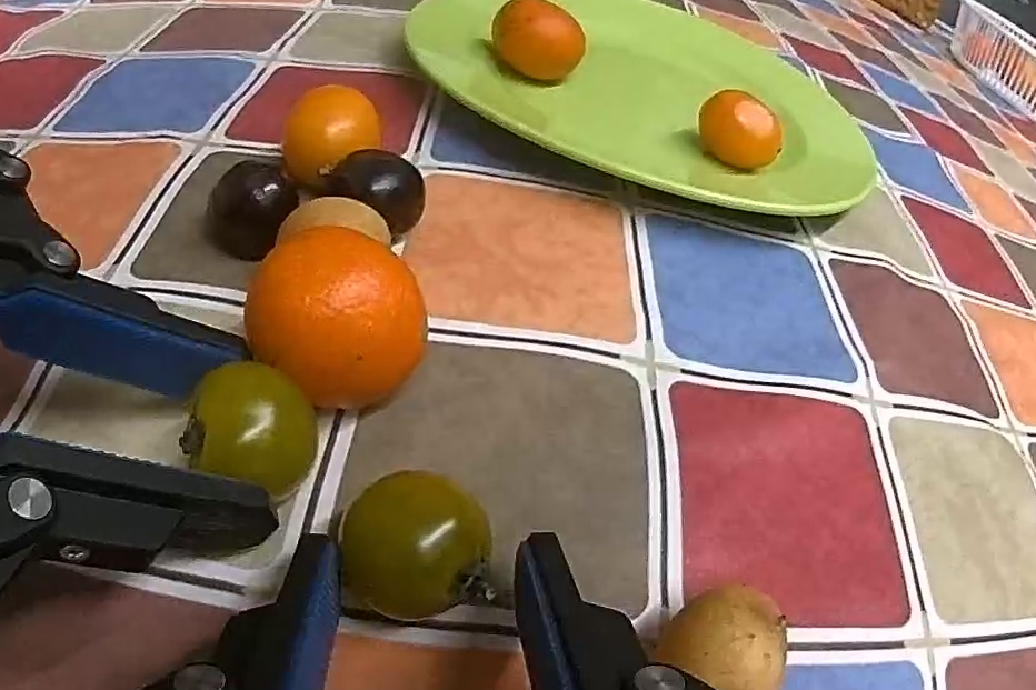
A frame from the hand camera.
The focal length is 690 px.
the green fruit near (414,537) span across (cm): 2.5
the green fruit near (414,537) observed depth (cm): 11.1
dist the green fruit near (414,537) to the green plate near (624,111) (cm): 22.3
